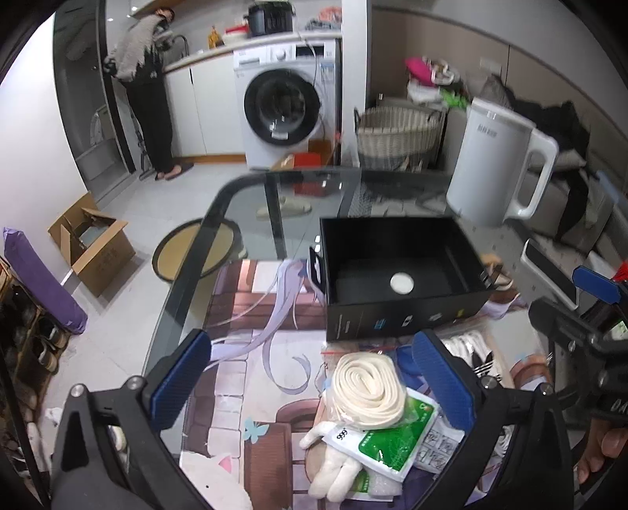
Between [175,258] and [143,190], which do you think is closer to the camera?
[175,258]

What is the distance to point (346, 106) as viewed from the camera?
43.58 inches

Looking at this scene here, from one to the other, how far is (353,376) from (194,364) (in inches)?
5.52

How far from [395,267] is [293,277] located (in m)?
0.134

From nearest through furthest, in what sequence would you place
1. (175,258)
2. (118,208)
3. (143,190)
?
(175,258) < (118,208) < (143,190)

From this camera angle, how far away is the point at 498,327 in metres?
0.233

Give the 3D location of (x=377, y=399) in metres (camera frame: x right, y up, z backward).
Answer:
(0.050, -0.107, -0.158)

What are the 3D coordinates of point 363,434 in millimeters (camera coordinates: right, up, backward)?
(39, -132, -146)

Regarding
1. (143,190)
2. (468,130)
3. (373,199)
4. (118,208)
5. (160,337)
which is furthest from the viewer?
(143,190)

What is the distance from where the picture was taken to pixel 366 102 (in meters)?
1.069

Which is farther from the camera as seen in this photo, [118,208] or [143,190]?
[143,190]

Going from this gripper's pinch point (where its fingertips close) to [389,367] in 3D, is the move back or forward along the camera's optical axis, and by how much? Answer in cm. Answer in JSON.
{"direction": "forward", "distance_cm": 6.1}

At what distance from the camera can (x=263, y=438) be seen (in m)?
0.174

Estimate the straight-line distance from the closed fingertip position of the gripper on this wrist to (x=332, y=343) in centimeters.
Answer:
12.5

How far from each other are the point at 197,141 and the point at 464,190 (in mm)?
1819

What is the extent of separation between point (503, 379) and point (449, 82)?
1557mm

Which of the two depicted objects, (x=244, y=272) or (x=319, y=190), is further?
(x=319, y=190)

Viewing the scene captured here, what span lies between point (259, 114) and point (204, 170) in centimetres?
66.5

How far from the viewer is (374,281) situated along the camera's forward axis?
294 millimetres

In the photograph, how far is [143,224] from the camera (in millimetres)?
1166

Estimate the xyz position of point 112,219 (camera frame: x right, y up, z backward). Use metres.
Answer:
(-0.921, 0.188, -0.816)

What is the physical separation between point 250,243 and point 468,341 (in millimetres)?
344

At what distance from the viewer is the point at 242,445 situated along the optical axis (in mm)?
167

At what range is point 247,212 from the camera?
1.516ft

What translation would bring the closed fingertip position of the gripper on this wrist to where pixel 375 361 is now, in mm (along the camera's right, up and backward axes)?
(57, -58, -72)

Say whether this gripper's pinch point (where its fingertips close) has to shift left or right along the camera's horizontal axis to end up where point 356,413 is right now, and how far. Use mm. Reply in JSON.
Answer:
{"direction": "right", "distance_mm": 32}

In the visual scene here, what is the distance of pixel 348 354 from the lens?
0.722ft
